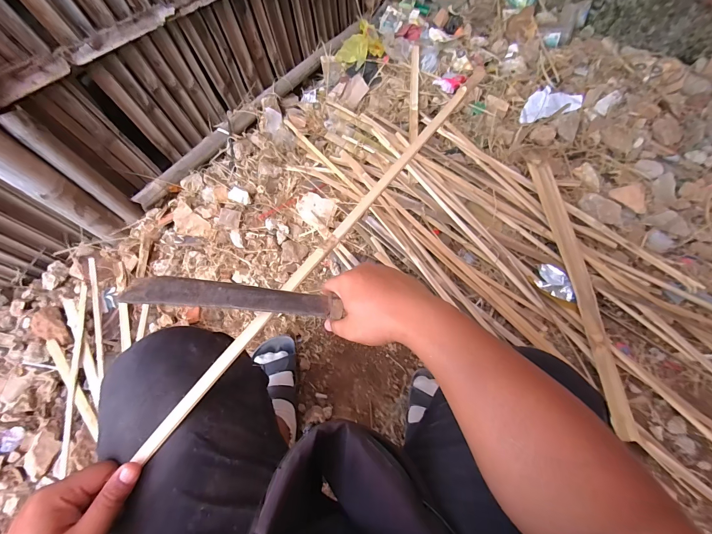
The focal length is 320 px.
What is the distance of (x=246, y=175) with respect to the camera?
0.896m

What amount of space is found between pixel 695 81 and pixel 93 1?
1.545 m

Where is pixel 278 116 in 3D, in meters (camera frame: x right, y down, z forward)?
(-0.238, -0.461, 0.968)

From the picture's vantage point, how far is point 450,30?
43.70 inches

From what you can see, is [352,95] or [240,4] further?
[352,95]

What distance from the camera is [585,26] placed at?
1.062 metres

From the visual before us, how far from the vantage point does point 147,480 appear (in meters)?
0.295

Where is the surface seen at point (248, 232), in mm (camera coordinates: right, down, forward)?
(-288, -94, 855)

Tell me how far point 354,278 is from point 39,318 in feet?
2.808

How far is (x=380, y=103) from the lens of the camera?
1.011 m

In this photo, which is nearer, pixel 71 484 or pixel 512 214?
pixel 71 484

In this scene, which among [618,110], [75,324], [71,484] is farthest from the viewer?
[618,110]

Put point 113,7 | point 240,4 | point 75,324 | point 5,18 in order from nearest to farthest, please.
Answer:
point 5,18
point 113,7
point 75,324
point 240,4

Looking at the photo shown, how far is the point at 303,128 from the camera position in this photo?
0.974 m

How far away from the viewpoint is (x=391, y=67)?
104.8 cm

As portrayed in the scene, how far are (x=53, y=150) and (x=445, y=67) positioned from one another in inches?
41.54

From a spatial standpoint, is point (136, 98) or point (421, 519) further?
point (136, 98)

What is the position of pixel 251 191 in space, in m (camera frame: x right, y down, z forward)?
(-0.288, -0.208, 0.870)

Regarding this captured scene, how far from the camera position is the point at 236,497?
32.6 centimetres

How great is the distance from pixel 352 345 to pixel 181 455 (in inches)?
19.35

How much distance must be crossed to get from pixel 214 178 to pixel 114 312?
418 millimetres

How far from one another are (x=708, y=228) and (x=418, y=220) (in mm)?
703

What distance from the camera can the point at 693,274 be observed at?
76.8 centimetres
